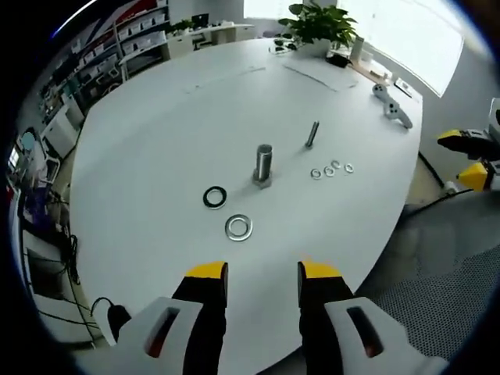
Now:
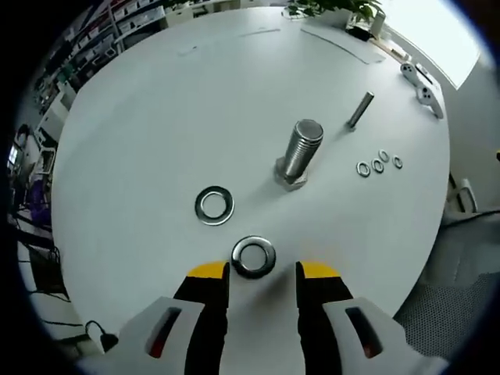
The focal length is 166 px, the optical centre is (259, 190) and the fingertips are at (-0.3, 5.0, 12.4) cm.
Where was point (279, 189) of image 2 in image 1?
[255, 188]
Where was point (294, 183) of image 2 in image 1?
[263, 183]
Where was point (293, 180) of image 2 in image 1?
[262, 182]
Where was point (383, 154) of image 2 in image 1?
[335, 163]
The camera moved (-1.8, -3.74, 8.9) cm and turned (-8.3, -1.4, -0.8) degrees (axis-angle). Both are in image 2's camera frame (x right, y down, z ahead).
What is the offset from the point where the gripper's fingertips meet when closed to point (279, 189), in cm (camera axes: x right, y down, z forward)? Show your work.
Match in image 1: (255, 188)
Lens distortion: small
With the camera's turn undone = (255, 188) rotated by (8.3, 1.4, 0.8) degrees = (259, 164)
Shift in y = 164 - 189 = -25 px
Pixels from centre = 164 - 190 = -26 px
Depth = (focal length * move down - pixels from centre * move ahead) / shift = (166 * (-3.74) - (-26) * 8.9) / (-25) = (-620.84 - (-231.4)) / (-25) = -389.44 / (-25) = 15.6 cm
Right of the camera = (x - centre x) * depth / focal length = (279 - 259) * 15.6 / 166 = 1.9 cm
Down from the camera = (y - centre y) * depth / focal length = (189 - 190) * 15.6 / 166 = -0.1 cm
Offset = (right, down, depth) - fingertips = (1.9, -0.1, 15.6) - (-0.3, 5.0, 12.4) = (2.2, -5.1, 3.2) cm
If I closed now, would that point be between the fingertips? no
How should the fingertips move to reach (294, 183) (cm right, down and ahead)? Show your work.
Match in image 1: (263, 183)
Lens distortion: small
With the camera's turn undone = (263, 183) rotated by (8.3, 1.4, 0.8) degrees = (267, 159)
Shift in x = 267 - 294 = -27 px
Pixels from centre = 267 - 259 = 8 px
Depth = (focal length * move right - pixels from centre * move ahead) / shift = (166 * (-1.8) - 8 * 8.9) / (-27) = (-298.8 - 71.2) / (-27) = -370 / (-27) = 13.7 cm
Right of the camera = (x - centre x) * depth / focal length = (294 - 259) * 13.7 / 166 = 2.9 cm
Down from the camera = (y - centre y) * depth / focal length = (183 - 190) * 13.7 / 166 = -0.6 cm
Offset = (right, down, depth) - fingertips = (2.9, -0.6, 13.7) - (-0.3, 5.0, 12.4) = (3.2, -5.6, 1.3) cm
If I closed now, would that point be between the fingertips? no
